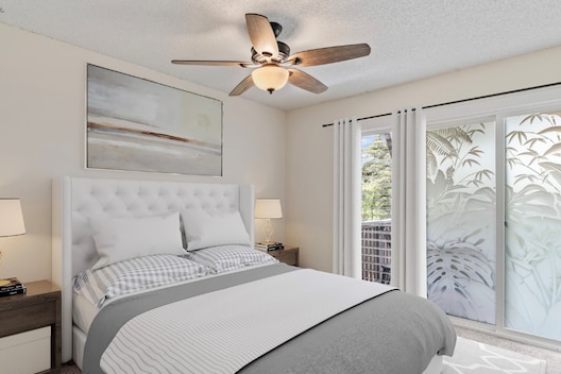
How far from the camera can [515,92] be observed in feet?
9.78

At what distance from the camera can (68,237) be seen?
7.96 feet

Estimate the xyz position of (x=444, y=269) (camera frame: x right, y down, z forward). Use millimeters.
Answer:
(1708, 862, 3559)

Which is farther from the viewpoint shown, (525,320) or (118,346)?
(525,320)

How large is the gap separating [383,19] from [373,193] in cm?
215

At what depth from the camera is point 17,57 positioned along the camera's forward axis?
243cm

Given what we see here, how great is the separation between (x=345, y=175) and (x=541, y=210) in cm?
184

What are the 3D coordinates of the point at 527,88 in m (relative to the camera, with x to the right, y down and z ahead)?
(2.06, -0.82, 2.89)

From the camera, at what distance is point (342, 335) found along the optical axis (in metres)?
1.61

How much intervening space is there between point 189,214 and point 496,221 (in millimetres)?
2893

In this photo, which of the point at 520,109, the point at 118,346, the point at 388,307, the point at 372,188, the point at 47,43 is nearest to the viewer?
the point at 118,346

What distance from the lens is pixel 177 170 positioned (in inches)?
134

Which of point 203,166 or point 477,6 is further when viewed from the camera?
point 203,166

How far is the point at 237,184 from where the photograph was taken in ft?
13.1

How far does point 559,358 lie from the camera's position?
2.68 m

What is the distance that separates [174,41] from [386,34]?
5.36 feet

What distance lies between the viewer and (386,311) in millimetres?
1939

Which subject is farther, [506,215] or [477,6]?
[506,215]

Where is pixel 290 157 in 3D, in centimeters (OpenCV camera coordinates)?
(13, -40, 468)

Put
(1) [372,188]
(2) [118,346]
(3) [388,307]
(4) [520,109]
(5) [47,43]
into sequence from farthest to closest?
(1) [372,188], (4) [520,109], (5) [47,43], (3) [388,307], (2) [118,346]

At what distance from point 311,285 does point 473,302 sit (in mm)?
2010

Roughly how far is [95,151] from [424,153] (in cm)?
315

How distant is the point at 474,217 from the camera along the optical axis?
11.0 feet
